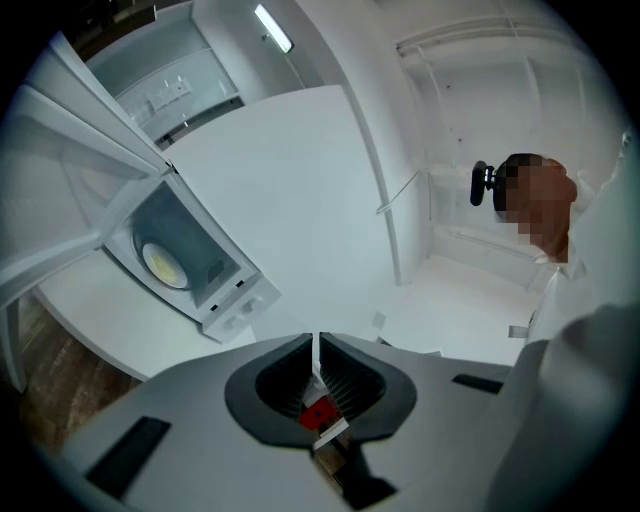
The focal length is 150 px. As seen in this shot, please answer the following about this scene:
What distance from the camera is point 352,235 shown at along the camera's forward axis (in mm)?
1178

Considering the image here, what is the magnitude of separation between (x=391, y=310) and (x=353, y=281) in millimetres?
951

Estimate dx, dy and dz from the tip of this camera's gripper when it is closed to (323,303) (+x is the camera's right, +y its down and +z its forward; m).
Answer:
(0.027, 0.303, 1.114)

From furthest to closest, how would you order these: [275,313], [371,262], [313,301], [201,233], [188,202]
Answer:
1. [371,262]
2. [313,301]
3. [275,313]
4. [201,233]
5. [188,202]

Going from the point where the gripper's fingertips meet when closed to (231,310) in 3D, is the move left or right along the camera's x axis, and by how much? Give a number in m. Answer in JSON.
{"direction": "left", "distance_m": 0.249}

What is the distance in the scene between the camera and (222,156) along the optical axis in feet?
1.784

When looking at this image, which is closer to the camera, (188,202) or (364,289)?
(188,202)

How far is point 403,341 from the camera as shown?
1.610 m

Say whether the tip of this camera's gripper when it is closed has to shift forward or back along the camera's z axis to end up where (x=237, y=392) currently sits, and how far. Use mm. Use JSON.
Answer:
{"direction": "back", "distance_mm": 65}

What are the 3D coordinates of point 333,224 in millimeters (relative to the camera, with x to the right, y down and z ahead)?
(99, -252, 1035)

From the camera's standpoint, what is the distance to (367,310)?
1.713 metres

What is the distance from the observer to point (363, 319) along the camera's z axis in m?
1.728

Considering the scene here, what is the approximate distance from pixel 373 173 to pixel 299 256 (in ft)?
2.992

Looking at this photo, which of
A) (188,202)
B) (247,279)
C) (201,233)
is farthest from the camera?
(201,233)

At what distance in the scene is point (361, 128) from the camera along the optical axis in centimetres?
89.9

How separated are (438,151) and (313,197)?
1.840 metres

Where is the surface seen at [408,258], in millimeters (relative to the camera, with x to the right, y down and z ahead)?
(1176, -27, 1826)

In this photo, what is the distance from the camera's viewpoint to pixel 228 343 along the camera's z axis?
15.71 inches

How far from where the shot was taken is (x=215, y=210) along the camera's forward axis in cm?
60.8

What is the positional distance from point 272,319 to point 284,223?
25.52 inches

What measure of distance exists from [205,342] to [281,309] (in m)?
0.674

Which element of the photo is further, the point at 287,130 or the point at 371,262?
the point at 371,262

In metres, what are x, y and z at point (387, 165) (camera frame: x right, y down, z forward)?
(0.578, -0.808, 1.095)

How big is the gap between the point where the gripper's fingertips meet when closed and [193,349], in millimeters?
399

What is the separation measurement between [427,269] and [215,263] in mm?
2646

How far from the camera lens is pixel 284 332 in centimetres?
108.2

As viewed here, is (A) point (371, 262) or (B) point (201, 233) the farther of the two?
(A) point (371, 262)
